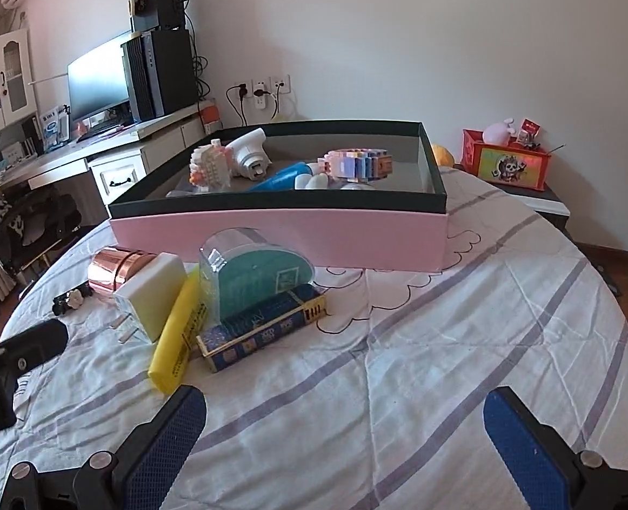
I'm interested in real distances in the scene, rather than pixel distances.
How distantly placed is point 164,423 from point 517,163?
133.4cm

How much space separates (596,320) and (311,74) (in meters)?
1.381

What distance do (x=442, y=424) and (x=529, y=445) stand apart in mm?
73

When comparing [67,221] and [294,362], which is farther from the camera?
[67,221]

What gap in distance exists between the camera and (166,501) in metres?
0.108

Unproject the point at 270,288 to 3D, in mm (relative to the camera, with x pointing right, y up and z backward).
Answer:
(-26, -20, -198)

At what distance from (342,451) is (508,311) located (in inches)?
5.33

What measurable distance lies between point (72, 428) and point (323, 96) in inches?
55.69

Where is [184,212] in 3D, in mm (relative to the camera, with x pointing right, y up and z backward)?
(-101, 35, -244)

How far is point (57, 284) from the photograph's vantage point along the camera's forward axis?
264 millimetres

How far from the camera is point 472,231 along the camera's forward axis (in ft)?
0.870

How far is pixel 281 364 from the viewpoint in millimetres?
173

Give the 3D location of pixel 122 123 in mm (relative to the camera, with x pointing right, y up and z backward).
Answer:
(-862, 609, -1238)

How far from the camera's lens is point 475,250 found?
0.790 feet

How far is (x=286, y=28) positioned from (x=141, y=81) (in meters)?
0.617

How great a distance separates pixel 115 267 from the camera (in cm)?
20.4

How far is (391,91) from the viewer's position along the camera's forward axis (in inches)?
48.67

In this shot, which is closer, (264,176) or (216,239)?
(216,239)

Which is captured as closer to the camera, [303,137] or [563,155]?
[303,137]

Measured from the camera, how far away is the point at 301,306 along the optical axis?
194mm

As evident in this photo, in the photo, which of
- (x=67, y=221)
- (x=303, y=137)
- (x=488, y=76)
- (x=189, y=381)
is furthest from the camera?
(x=67, y=221)

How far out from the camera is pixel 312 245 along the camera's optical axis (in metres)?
0.236

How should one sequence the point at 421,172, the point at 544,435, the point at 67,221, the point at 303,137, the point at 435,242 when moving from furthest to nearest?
the point at 67,221 > the point at 303,137 > the point at 421,172 > the point at 435,242 > the point at 544,435
